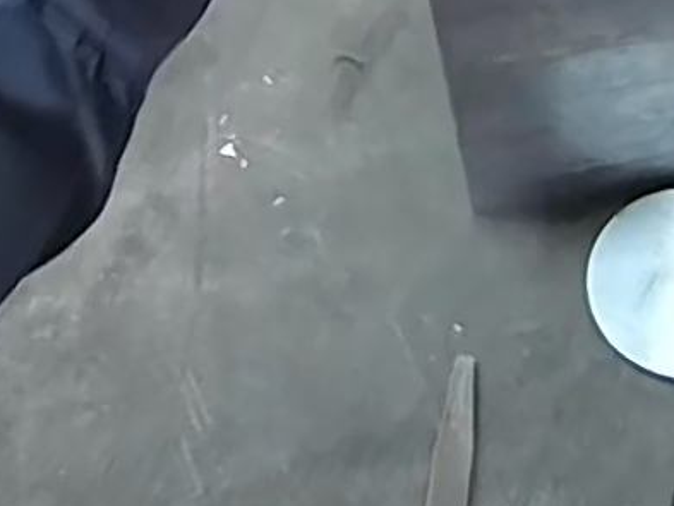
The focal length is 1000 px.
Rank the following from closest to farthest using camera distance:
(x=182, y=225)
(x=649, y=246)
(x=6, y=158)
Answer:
(x=6, y=158)
(x=649, y=246)
(x=182, y=225)

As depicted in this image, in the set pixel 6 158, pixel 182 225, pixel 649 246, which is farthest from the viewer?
pixel 182 225

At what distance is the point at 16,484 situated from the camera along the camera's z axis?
58.3 centimetres

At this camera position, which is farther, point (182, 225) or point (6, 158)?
point (182, 225)

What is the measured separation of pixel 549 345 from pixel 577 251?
0.192 feet

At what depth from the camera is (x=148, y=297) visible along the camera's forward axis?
62.4cm

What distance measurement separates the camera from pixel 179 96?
0.705m

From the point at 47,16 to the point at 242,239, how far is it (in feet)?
1.177

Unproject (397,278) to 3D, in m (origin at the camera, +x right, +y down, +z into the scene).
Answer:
(0.036, 0.015, 0.585)

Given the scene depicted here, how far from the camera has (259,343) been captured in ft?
1.931

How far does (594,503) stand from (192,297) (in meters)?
0.258

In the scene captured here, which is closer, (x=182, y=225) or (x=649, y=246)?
(x=649, y=246)

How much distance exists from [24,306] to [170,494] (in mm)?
152

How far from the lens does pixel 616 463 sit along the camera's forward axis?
1.669ft

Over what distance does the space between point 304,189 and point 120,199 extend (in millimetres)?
116

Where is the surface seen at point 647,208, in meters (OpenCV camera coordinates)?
(0.180, -0.026, 0.566)

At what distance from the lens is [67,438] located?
590mm

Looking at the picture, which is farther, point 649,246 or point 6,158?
point 649,246

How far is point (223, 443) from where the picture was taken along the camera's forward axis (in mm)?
566

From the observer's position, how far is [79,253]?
653mm

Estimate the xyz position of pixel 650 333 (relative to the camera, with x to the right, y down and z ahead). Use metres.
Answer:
(0.171, 0.045, 0.530)

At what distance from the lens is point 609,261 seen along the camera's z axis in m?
0.557

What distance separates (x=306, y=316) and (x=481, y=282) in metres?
0.100
